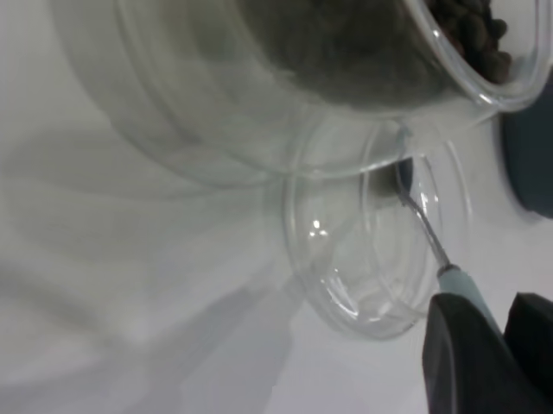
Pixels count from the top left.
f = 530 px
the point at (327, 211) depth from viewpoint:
19.0 cm
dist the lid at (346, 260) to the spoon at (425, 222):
5.8 cm
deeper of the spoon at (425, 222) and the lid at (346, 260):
The spoon
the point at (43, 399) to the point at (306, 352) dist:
8.5 cm
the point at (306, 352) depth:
17.7 cm
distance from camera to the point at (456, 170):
26.2 cm
